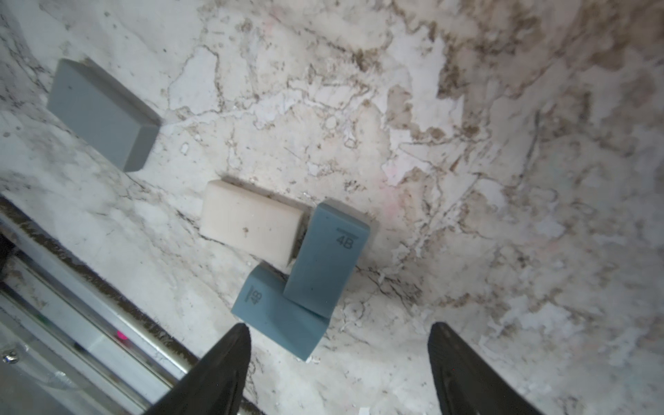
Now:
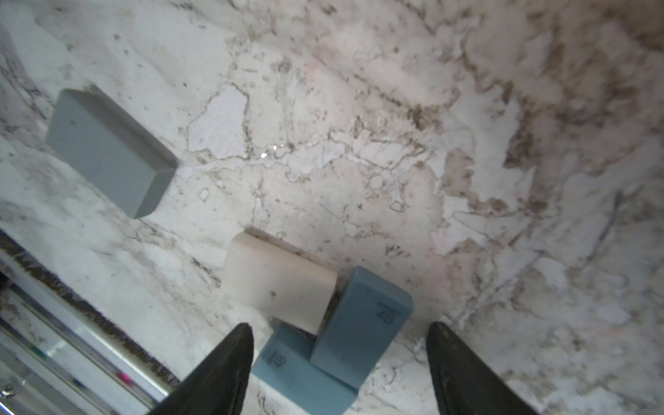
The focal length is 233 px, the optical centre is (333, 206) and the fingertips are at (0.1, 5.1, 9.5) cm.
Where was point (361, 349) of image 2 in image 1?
[327, 276]
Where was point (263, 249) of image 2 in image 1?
[235, 190]
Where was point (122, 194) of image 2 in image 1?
[113, 148]
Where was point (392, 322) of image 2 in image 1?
[352, 247]
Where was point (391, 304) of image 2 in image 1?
[348, 229]
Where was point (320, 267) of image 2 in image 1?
[287, 206]
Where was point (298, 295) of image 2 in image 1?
[268, 228]
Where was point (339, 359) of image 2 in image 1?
[308, 290]
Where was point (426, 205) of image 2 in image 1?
[375, 139]
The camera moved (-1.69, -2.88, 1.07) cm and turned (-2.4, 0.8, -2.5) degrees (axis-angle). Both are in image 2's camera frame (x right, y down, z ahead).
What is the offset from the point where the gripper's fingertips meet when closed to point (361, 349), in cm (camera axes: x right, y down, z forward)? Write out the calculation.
In image 1: (327, 276)
Lens distortion: small
Corrected for the turn = (327, 276) rotated by (2.4, -0.8, 2.5) degrees = (321, 265)
Disparity in y = 265 - 349 = -84 px
Pixels from centre = 265 - 206 = 59 px
Depth = (focal length * move down - pixels from centre * move ahead) / disparity = (233 * (-2.88) - 59 * 1.07) / (-84) = (-671.04 - 63.13) / (-84) = -734.17 / (-84) = 8.7 cm
Right of the camera: about 1.1 cm
Down from the camera: about 5.0 cm
From the fingertips = (right, down, depth) - fingertips = (1.1, 5.0, 8.7) - (0.1, 5.1, 9.5) = (1.0, -0.1, -0.8) cm
Would closing now pinch that exact spot? yes
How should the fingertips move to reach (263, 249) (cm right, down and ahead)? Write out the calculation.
In image 1: (235, 190)
Lens distortion: small
Corrected for the turn = (235, 190) rotated by (2.4, -0.8, 2.5) degrees = (232, 176)
Disparity in y = 176 - 249 = -73 px
Pixels from centre = 176 - 206 = -30 px
Depth = (focal length * move down - pixels from centre * move ahead) / disparity = (233 * (-2.88) - (-30) * 1.07) / (-73) = (-671.04 - (-32.1)) / (-73) = -638.94 / (-73) = 8.8 cm
Right of the camera = (x - centre x) * depth / focal length = (263 - 333) * 8.8 / 233 = -2.6 cm
Down from the camera = (y - centre y) * depth / focal length = (249 - 206) * 8.8 / 233 = 1.6 cm
From the fingertips = (right, down, depth) - fingertips = (-2.6, 1.6, 8.8) - (0.1, 5.1, 9.5) = (-2.7, -3.5, -0.7) cm
Would closing now pinch that exact spot? no
